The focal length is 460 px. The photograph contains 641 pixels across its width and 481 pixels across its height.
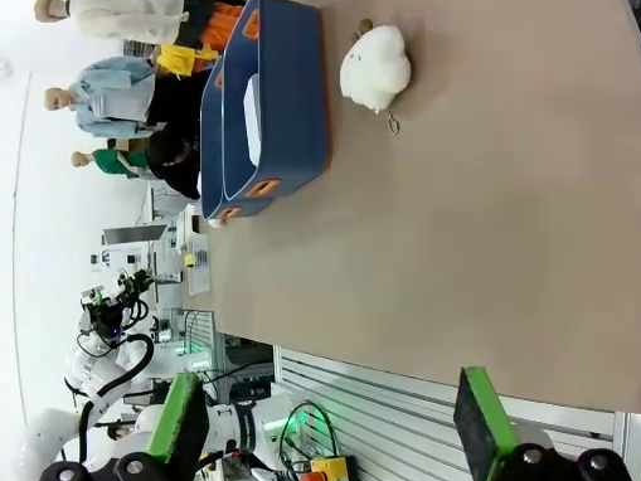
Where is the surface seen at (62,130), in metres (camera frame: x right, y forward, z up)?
(-2.982, 4.603, 1.309)

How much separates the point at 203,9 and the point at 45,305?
3.71m

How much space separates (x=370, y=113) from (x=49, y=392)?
5.03 m

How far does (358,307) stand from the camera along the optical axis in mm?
505

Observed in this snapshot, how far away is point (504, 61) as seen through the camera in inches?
12.08

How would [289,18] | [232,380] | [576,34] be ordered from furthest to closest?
[232,380]
[289,18]
[576,34]

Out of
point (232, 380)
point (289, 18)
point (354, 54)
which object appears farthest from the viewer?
point (232, 380)

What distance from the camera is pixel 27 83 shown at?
174.97 inches

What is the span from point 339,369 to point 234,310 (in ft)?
0.91

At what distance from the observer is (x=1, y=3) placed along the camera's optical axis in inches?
134.40

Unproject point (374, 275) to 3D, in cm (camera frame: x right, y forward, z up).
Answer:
(5.7, 47.7, -3.6)

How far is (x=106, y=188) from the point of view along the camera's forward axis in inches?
186.69

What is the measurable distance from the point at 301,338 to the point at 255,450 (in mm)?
535

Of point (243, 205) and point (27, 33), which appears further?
point (27, 33)

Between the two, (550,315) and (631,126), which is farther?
(550,315)

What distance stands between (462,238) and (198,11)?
225.4 cm

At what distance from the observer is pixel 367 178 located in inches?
19.26

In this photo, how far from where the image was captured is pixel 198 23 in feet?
7.07

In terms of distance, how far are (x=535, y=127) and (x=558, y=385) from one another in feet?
0.57

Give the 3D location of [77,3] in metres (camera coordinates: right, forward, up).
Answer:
(-1.209, 1.845, 1.209)

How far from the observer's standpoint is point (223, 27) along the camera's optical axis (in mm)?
2207

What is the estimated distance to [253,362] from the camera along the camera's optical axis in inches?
81.83
